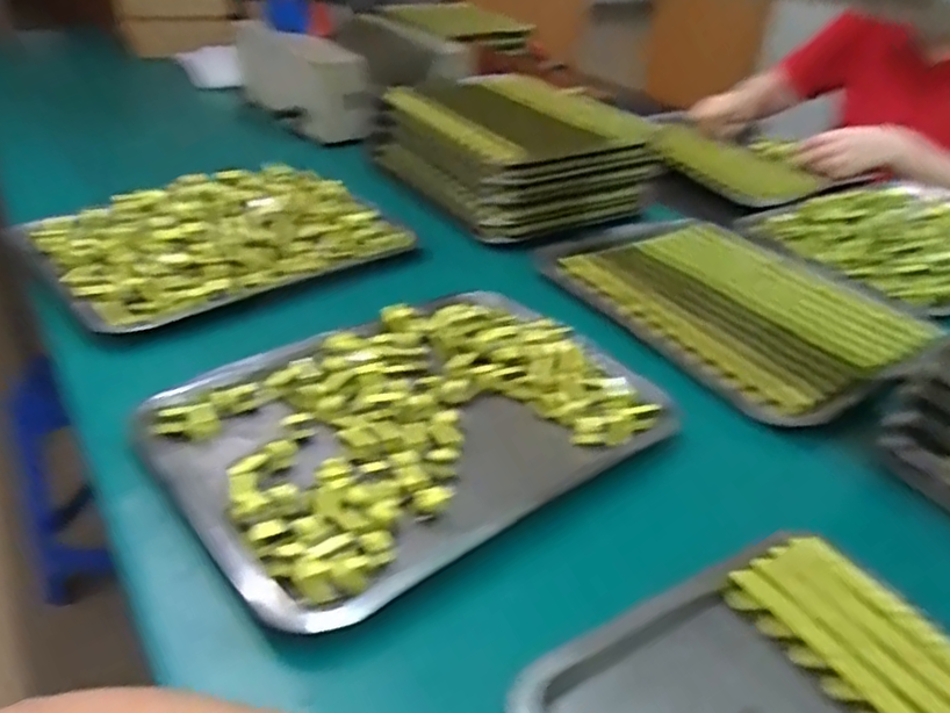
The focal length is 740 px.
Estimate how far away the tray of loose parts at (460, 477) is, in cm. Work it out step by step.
Edges: (203, 546), (570, 326)
Physical span ≈ 35.3 cm
Apparent span = √((570 - 203)² + (546 - 326)²) = 428 px
Distance = focal length · physical span / apparent span = 740 · 35.3 / 428 = 61.0 cm
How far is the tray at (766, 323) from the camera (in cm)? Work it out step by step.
Edges: (560, 243), (877, 388)
Physical span ≈ 38.6 cm
Apparent span = √((877 - 560)² + (388 - 243)²) = 349 px
Distance = focal length · physical span / apparent span = 740 · 38.6 / 349 = 81.8 cm
